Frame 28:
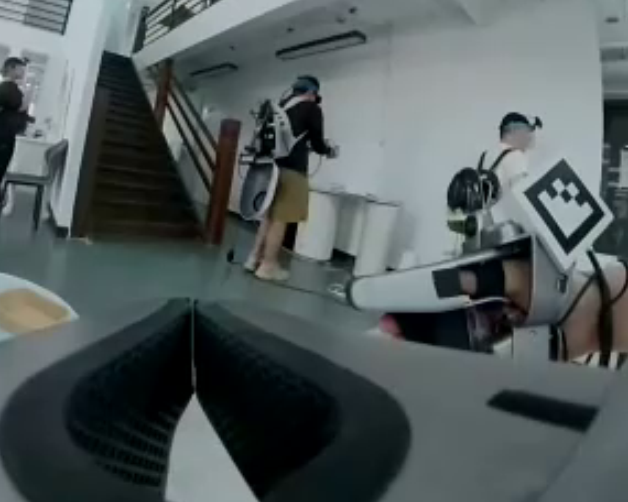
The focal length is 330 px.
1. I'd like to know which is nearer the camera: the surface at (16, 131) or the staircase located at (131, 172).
The surface at (16, 131)
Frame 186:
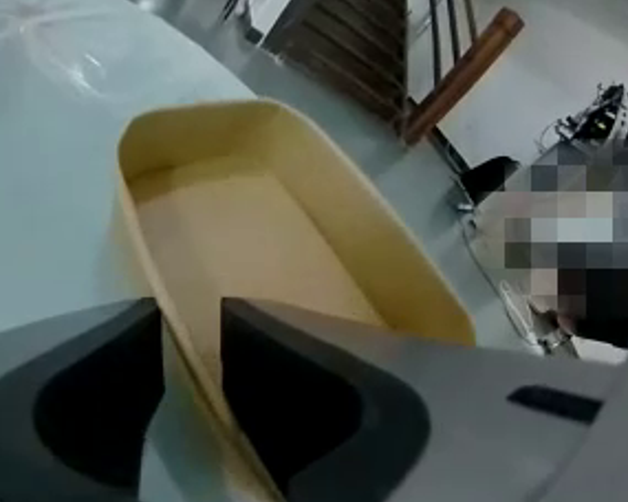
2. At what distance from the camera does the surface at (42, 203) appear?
About 0.1 meters
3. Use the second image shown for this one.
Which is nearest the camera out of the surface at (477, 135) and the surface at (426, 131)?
The surface at (426, 131)
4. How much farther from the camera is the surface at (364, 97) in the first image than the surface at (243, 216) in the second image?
3.3 meters
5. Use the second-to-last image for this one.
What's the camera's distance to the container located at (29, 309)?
About 0.6 meters
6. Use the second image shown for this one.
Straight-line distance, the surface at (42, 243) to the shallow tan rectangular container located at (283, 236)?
About 0.1 meters
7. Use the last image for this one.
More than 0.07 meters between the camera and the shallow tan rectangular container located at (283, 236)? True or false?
True
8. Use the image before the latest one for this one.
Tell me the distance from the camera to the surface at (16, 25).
About 2.9 meters
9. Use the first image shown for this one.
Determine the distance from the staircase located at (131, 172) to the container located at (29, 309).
About 2.9 meters
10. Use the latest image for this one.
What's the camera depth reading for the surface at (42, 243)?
About 0.1 meters
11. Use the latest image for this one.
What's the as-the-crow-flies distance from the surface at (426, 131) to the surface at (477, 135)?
About 1.1 meters
